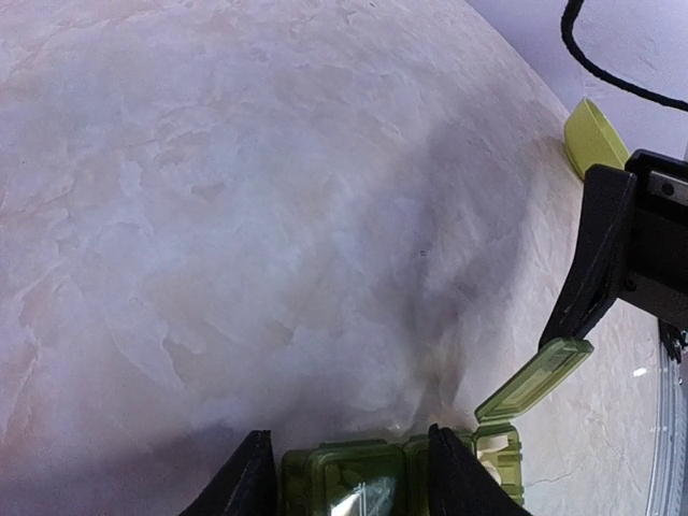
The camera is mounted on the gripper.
How far apart are the fingertips and the green translucent day-labelled pill box seen at (361, 477)?
1.1 centimeters
